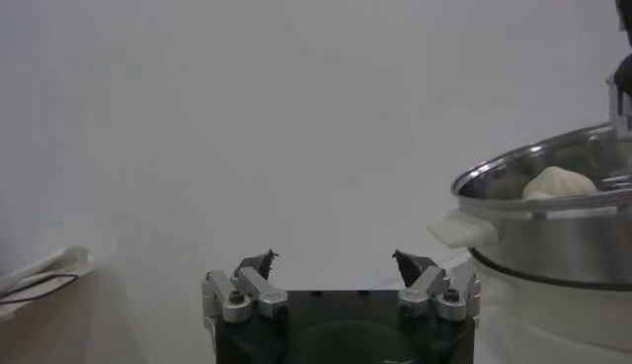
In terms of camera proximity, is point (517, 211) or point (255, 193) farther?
point (255, 193)

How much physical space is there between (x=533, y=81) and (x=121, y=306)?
37.51 inches

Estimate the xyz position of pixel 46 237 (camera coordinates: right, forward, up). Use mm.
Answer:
(-528, 626, -106)

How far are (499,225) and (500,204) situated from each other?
20 millimetres

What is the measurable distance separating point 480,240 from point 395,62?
44.1 centimetres

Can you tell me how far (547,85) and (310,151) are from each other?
50.0cm

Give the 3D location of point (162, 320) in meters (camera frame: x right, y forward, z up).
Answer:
(-0.322, 0.669, -0.285)

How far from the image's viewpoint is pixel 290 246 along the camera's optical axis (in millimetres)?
667

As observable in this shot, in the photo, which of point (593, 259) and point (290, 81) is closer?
point (593, 259)

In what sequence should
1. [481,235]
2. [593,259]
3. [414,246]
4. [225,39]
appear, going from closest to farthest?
[593,259] < [481,235] < [225,39] < [414,246]

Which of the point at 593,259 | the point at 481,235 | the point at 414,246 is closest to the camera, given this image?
the point at 593,259

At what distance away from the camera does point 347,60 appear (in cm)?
62.4

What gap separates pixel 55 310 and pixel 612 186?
95.8cm

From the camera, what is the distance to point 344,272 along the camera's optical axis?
0.685 m

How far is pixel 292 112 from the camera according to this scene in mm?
630

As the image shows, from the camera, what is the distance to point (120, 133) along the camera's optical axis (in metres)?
0.611

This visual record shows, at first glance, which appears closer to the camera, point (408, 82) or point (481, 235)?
point (481, 235)

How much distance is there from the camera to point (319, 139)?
640mm

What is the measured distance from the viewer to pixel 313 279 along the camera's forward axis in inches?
26.89

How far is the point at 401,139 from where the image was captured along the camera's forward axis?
2.135 feet

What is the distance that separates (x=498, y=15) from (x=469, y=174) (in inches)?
16.54

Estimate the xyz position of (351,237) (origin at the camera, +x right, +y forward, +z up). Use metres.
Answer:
(0.069, 0.673, -0.112)

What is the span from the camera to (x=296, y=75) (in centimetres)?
62.1
